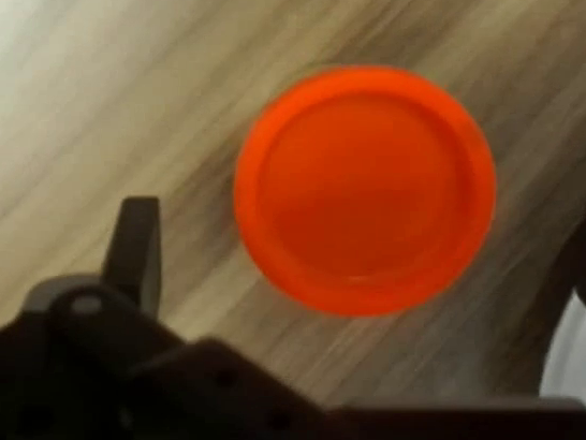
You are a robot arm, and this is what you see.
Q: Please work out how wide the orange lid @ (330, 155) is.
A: I'd put it at 5.1 cm.
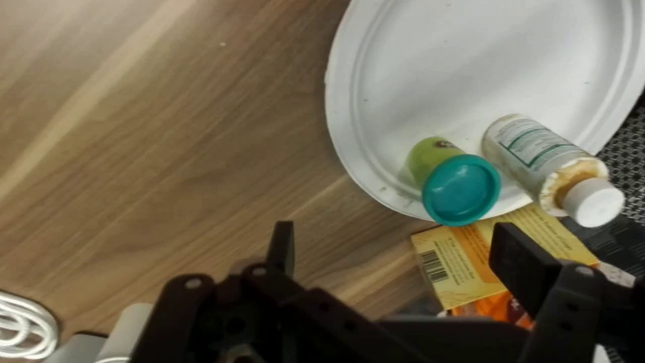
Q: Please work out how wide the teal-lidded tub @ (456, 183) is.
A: I'd put it at 4.7 cm.
